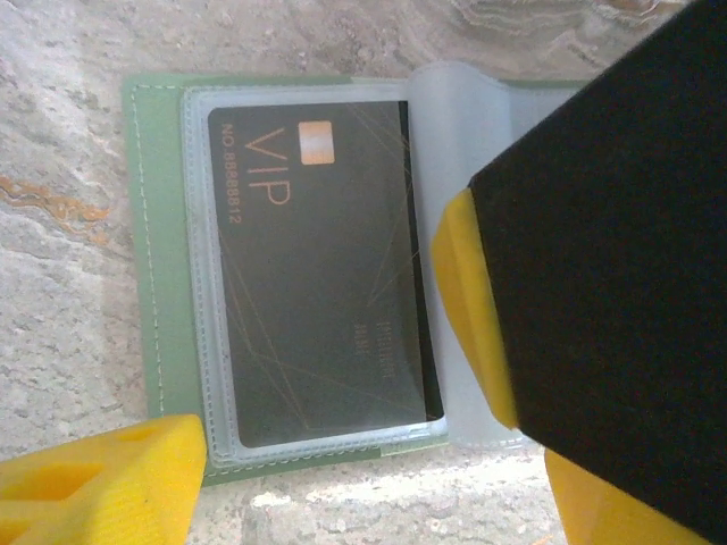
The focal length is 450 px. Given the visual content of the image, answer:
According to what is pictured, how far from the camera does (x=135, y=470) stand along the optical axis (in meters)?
0.069

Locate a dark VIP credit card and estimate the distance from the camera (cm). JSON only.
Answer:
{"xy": [324, 273], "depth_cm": 11.5}

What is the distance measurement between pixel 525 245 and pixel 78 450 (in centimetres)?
7.8

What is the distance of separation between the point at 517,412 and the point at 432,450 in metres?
0.072

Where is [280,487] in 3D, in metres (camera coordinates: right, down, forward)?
(-0.024, 0.059, 0.121)

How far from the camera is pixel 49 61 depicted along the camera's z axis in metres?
0.114

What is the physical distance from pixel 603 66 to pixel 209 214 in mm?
128

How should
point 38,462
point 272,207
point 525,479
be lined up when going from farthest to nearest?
point 525,479 > point 272,207 > point 38,462

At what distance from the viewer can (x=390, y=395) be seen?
0.119 metres

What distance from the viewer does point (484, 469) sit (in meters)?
0.131

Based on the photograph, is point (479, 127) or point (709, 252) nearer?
point (709, 252)

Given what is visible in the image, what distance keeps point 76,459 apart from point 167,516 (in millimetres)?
19

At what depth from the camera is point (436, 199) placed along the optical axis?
0.117m

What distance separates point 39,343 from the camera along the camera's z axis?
0.369ft

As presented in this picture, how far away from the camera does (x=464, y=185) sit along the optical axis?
4.60 inches

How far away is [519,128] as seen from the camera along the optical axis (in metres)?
0.132

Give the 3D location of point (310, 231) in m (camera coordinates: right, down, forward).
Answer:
(-0.015, -0.011, 0.114)

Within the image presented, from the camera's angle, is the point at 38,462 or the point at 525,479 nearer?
the point at 38,462
